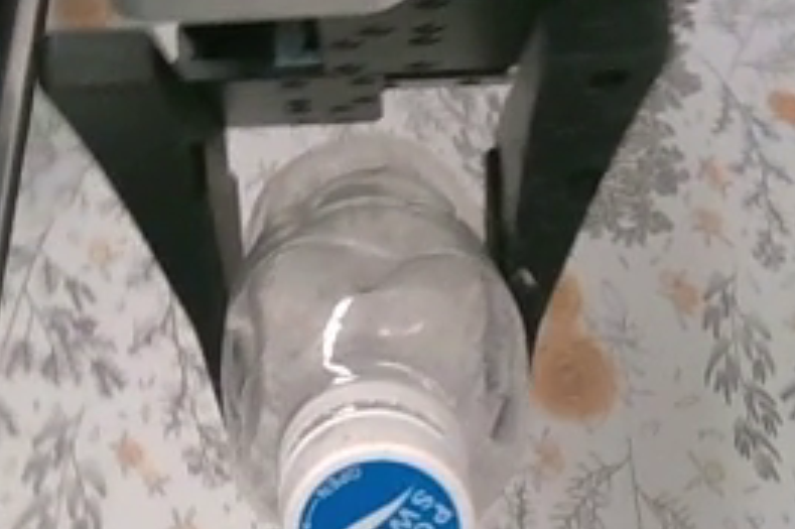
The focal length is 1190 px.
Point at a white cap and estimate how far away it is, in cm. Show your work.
Position in the image: (376, 500)
Edge pixels: (284, 509), (467, 489)
Size in pixels = sqrt((467 - 284)^2 + (509 - 489)^2) = 184 px
Actual size ≈ 2.7 cm
Distance = focal length * actual size / size in pixels = 1190 * 2.7 / 184 = 17.5 cm
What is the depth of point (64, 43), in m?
0.203
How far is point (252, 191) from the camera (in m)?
0.571
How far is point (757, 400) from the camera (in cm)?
55.2
